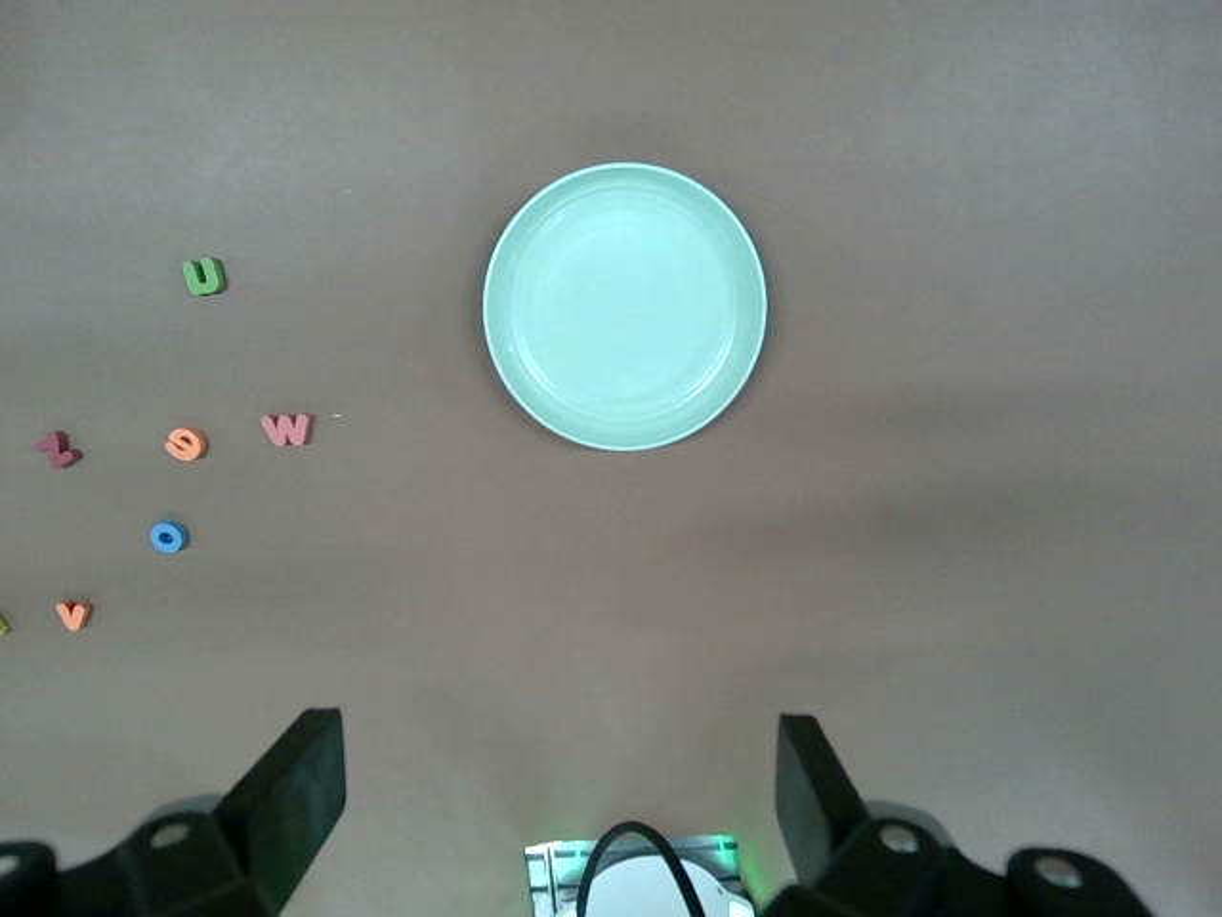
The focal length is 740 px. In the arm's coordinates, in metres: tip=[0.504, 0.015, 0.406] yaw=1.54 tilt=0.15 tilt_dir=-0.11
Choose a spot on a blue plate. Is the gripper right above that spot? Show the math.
Blue plate: pixel (625, 300)
Going straight down, the gripper lands at: (602, 400)
Offset right in the image ~ 0.018 m
Offset up in the image ~ 0.074 m
Image right, in the arm's axes = (cos(yaw), sin(yaw)) = (cos(1.54), sin(1.54)) = (0.031, 1.000)
Image up, in the arm's axes = (-sin(yaw), cos(yaw)) = (-1.000, 0.031)
Move = offset right * image right + offset up * image up = 0.018 * (0.031, 1.000) + 0.074 * (-1.000, 0.031) = (-0.073, 0.020) m
Goal = tip + move = (0.504, 0.015) + (-0.073, 0.020) = (0.431, 0.035) m
Distance to move = sqrt((-0.073)**2 + 0.020**2) = 0.076 m
Lined up (within 0.02 m)? 0.076 >= 0.02, so no
